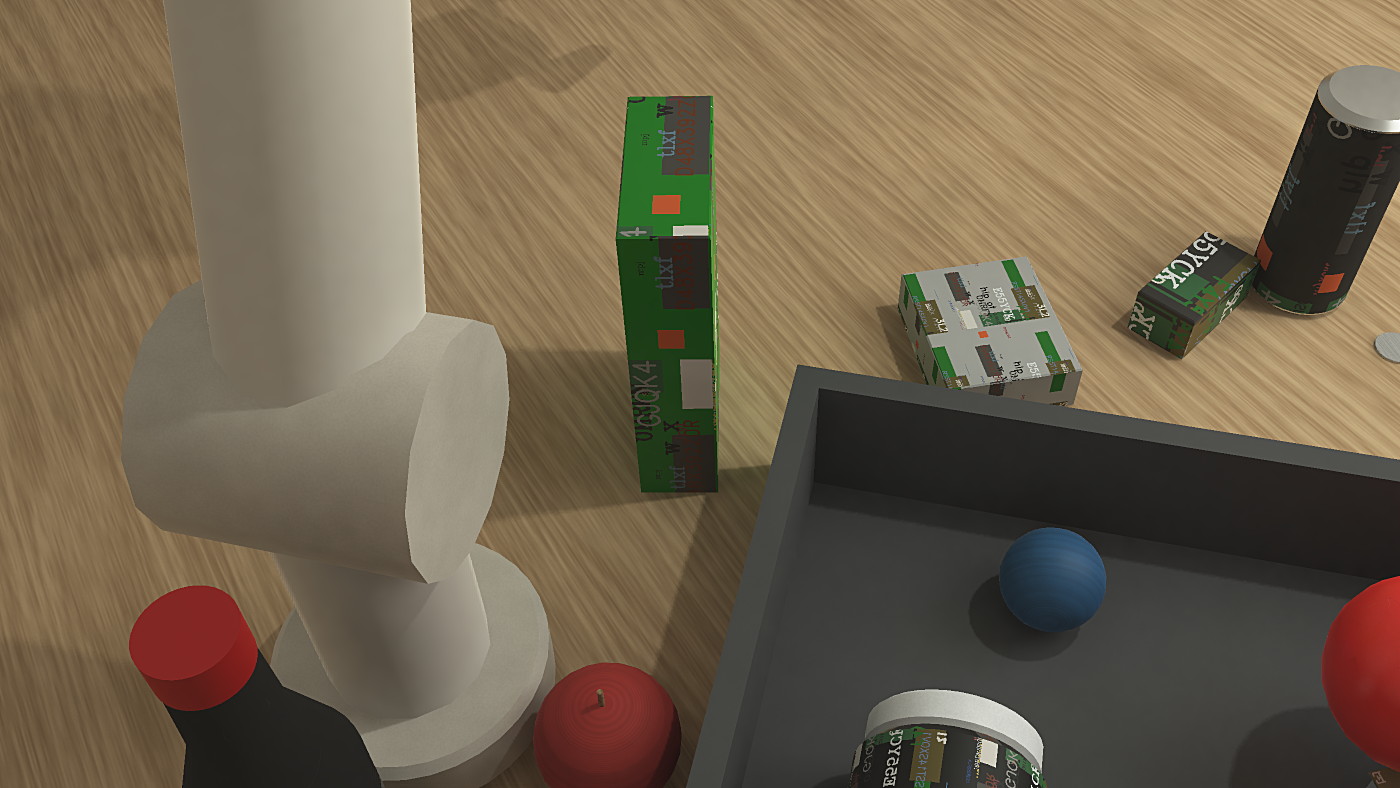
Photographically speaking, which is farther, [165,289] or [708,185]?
[165,289]

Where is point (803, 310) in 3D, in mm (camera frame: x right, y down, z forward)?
(59, -47, 769)

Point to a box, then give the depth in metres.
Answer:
[671, 289], 0.577 metres

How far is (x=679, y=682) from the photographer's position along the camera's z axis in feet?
2.02

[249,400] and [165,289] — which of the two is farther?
[165,289]

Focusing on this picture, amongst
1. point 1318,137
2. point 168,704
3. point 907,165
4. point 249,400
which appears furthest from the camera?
point 907,165

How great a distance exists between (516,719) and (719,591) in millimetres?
123

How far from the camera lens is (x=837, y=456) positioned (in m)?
0.67

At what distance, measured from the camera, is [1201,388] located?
2.369 feet

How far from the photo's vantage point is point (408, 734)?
1.850 feet

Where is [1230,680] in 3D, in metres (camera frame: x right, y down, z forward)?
(0.237, 0.128, 0.605)

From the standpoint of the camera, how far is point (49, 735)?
23.90 inches

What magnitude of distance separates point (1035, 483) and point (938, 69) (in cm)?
37.6

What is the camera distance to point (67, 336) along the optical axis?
772 mm

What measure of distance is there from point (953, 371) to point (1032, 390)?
0.141ft

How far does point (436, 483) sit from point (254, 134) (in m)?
0.13

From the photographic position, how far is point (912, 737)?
0.51 m

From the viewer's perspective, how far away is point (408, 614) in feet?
1.70
